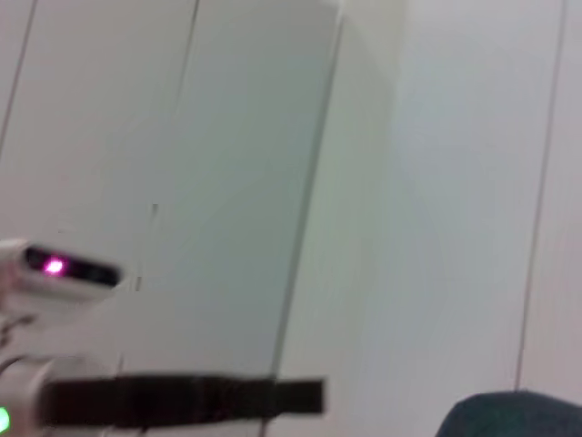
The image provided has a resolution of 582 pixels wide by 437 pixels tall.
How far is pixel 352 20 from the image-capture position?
127.9 centimetres

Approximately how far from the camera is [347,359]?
97.9 centimetres

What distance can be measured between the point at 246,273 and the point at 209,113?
0.395 m

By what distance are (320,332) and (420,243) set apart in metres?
0.364

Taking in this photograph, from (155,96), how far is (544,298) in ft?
3.251

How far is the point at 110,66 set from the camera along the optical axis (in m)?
1.272

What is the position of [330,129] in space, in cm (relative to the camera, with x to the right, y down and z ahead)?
(7.9, -21.4, 129.6)

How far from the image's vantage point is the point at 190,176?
1.303 metres

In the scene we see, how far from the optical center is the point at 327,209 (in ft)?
3.956

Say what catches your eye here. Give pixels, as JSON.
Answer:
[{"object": "bag", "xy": [518, 414]}, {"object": "black bar", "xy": [183, 397]}, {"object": "pink light", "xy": [59, 268]}]

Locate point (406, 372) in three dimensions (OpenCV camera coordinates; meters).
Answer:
(0.159, 0.222, 0.805)

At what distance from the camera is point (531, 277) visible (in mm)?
620

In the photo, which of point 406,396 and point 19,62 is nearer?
point 406,396

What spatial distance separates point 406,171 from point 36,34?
892 millimetres

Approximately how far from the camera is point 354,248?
1.042 m

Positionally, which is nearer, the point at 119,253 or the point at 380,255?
the point at 380,255

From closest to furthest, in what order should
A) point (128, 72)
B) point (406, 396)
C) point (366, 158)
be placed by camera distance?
point (406, 396), point (366, 158), point (128, 72)

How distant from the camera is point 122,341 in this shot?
125.2cm
